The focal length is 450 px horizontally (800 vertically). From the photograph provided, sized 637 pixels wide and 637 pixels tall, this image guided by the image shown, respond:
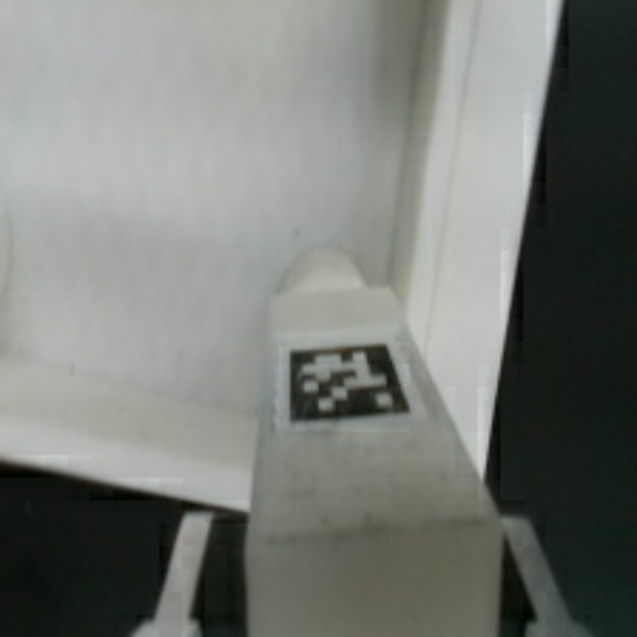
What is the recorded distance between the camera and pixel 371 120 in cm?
13.8

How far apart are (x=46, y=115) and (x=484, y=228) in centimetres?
12.7

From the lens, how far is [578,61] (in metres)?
0.140

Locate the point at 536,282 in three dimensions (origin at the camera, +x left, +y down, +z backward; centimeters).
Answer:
(-7.0, -0.6, -14.9)

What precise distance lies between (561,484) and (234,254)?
0.122 meters

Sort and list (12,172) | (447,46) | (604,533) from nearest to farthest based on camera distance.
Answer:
(447,46), (12,172), (604,533)

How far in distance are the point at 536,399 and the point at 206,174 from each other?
11.7cm

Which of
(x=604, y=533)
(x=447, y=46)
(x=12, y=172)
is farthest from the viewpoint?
(x=604, y=533)

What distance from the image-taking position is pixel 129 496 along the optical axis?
15.3 cm

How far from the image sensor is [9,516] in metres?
0.152

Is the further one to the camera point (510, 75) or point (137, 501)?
point (137, 501)

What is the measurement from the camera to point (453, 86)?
0.370 feet

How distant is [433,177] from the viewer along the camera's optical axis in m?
0.115

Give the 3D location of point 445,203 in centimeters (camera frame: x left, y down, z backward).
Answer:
(-3.2, -1.6, -11.6)

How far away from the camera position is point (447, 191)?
0.116 meters

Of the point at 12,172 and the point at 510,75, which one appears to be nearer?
the point at 510,75

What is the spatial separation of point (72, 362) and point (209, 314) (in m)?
0.044

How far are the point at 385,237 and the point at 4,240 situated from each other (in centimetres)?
11.5

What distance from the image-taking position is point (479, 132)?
0.114 m

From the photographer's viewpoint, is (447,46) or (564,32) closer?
(447,46)

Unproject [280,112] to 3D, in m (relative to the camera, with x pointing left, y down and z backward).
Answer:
(0.013, -0.034, -0.136)

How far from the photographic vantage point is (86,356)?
0.470ft

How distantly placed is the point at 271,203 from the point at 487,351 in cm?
6.8
